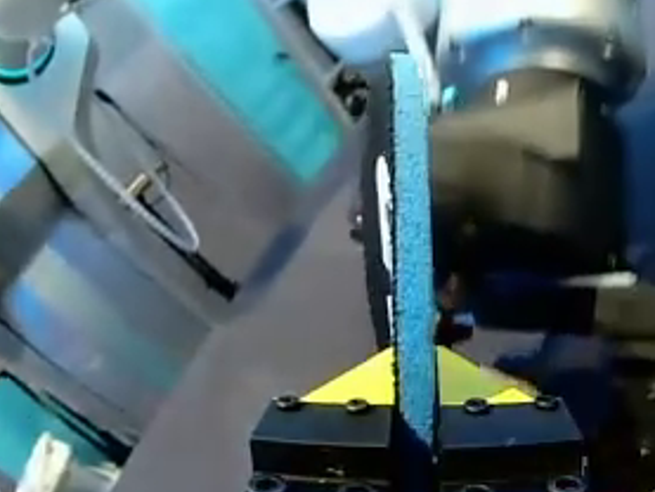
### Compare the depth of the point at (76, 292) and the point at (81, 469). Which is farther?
the point at (81, 469)

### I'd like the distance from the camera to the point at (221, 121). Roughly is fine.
2.5 m

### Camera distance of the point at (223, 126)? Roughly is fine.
2.5 m

